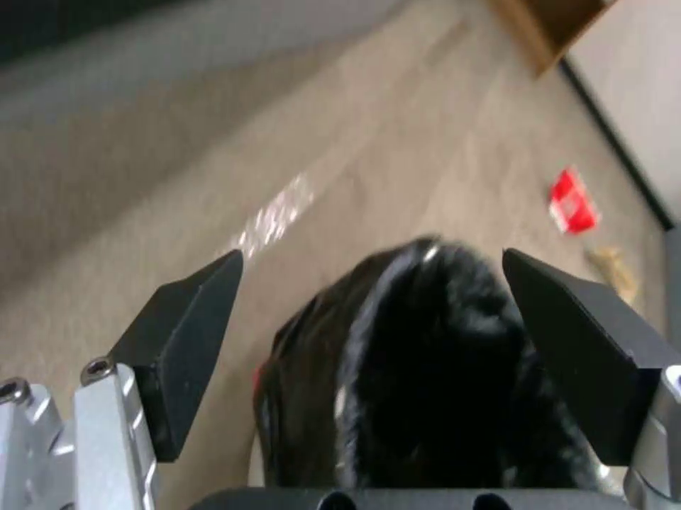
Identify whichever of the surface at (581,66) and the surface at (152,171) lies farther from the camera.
The surface at (581,66).
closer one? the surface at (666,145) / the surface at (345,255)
The surface at (345,255).
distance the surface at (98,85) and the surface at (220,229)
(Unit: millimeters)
194 millimetres.
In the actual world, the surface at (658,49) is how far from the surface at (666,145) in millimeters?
306 millimetres.
